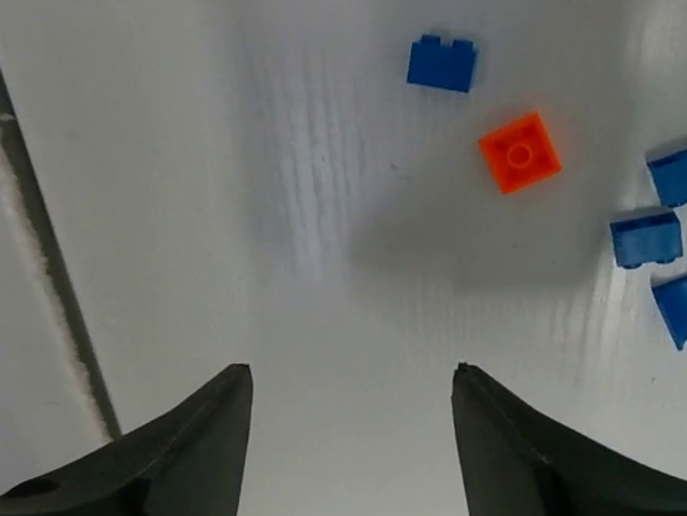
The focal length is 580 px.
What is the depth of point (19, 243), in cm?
20.5
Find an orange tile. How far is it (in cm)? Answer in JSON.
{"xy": [520, 153], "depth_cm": 14.9}
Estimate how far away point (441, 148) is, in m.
0.156
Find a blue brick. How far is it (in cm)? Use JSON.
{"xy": [442, 64], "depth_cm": 14.2}
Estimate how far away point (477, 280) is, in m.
0.171
